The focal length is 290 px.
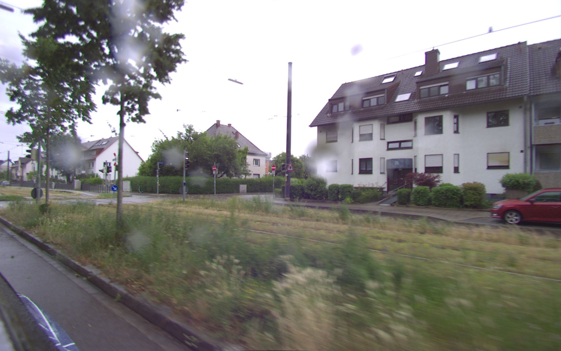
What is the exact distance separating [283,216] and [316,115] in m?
18.1

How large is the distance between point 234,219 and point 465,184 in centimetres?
1339

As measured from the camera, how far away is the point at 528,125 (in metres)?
18.4

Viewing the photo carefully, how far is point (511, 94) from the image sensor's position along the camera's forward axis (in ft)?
59.8

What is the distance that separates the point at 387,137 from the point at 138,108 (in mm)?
21875

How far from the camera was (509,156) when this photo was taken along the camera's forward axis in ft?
62.3

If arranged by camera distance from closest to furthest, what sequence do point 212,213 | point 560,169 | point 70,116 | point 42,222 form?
point 42,222 < point 70,116 < point 212,213 < point 560,169

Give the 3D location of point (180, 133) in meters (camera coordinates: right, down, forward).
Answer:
(-12.59, -5.27, 38.33)

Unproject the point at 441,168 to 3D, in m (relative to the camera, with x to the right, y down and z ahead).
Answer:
(12.05, -0.42, 21.24)

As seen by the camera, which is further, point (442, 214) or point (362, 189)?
point (362, 189)

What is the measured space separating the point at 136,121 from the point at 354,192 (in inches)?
665

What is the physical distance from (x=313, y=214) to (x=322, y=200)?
32.5ft

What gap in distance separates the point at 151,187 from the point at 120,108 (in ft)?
115

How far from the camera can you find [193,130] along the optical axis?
37.2 meters

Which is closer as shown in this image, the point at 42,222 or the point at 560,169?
the point at 42,222

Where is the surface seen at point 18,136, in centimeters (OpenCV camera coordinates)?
(-898, -129, 1016)

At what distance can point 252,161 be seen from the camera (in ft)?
184

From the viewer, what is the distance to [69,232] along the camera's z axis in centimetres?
700

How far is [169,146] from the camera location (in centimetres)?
3352

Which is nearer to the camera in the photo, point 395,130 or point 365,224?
point 365,224

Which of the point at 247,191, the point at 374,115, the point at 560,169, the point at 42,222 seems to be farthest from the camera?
the point at 247,191

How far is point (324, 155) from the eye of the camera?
2809 cm

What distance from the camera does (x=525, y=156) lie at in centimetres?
1846
